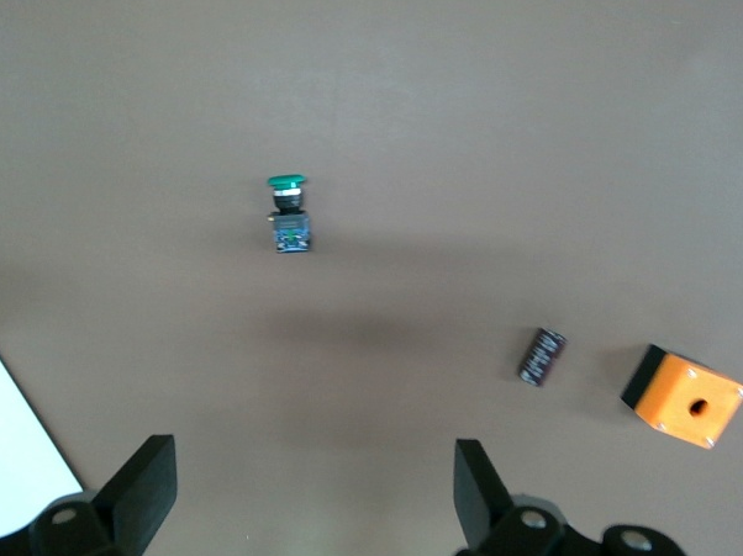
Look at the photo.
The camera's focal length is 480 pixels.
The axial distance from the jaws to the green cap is 34 centimetres.
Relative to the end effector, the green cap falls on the left.
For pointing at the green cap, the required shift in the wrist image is up.
